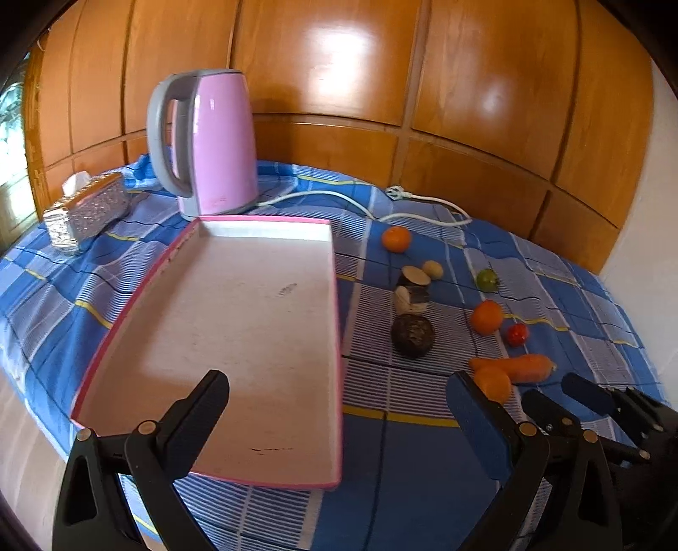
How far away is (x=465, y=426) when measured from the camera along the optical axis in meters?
0.083

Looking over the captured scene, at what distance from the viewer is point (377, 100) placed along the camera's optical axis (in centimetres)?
40.8

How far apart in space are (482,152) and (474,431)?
570mm

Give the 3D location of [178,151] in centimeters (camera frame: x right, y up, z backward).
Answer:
(-22.3, 20.2, -27.6)

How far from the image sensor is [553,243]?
515 millimetres

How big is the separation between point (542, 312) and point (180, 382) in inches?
17.46

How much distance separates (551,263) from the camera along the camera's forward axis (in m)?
0.446

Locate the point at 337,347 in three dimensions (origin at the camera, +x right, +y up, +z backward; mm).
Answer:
(1, -36, -176)

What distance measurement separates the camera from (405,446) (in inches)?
6.13

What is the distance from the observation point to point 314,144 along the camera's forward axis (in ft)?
1.577

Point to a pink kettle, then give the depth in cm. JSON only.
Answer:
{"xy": [212, 140], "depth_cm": 28.8}

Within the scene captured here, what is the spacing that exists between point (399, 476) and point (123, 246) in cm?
46.3

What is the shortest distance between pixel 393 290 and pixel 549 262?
1.499ft

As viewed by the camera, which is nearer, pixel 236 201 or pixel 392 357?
pixel 392 357

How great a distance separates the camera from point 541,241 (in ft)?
1.716

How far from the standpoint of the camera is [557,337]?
0.267 meters

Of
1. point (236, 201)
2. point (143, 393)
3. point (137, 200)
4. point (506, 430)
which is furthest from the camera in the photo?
point (137, 200)

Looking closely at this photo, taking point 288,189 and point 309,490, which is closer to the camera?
point 309,490

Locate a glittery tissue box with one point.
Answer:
[85,212]
